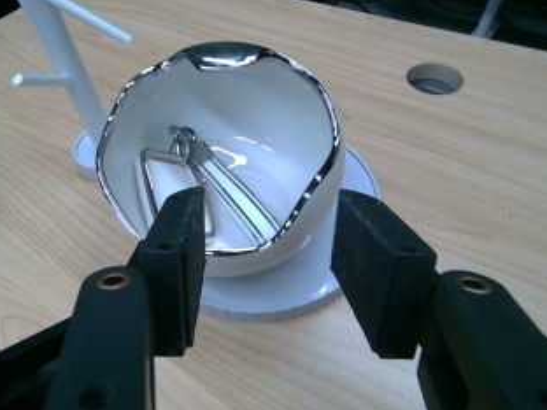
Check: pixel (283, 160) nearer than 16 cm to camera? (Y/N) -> N
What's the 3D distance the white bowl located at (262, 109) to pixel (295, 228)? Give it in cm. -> about 9.7 cm
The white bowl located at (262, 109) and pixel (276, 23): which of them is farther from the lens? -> pixel (276, 23)
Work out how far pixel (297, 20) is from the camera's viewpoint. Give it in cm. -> about 44.2 cm
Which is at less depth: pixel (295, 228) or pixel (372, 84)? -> pixel (295, 228)
